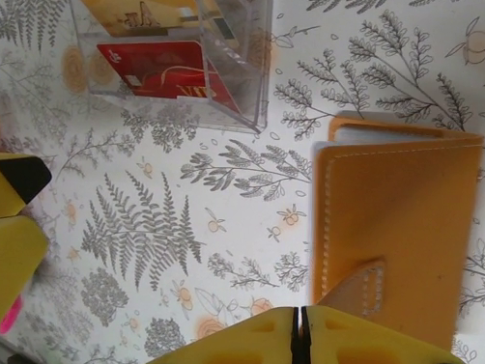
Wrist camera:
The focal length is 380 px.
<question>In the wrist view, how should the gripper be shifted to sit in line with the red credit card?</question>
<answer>Translate 7.8 cm to the left and 3.8 cm up.</answer>
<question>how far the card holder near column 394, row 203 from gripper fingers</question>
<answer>The fingertips are 5.4 cm from the card holder near column 394, row 203.</answer>
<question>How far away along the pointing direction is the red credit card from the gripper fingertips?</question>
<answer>Approximately 15.1 cm.</answer>
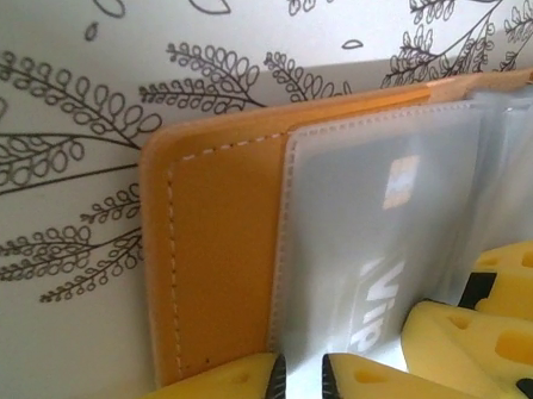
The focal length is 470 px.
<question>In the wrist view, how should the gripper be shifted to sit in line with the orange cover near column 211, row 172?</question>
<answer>Translate 1.4 cm to the left and 4.7 cm up.</answer>
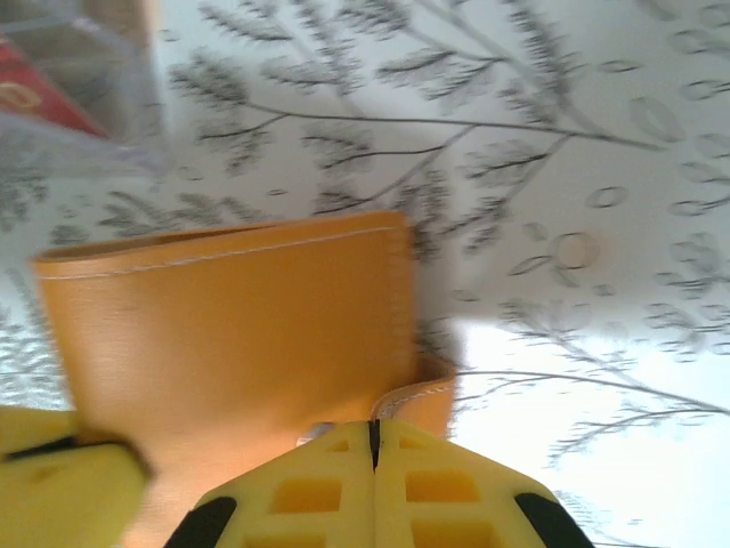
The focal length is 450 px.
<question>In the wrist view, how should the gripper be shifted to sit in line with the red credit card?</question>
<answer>Translate 8.3 cm to the left and 6.6 cm up.</answer>
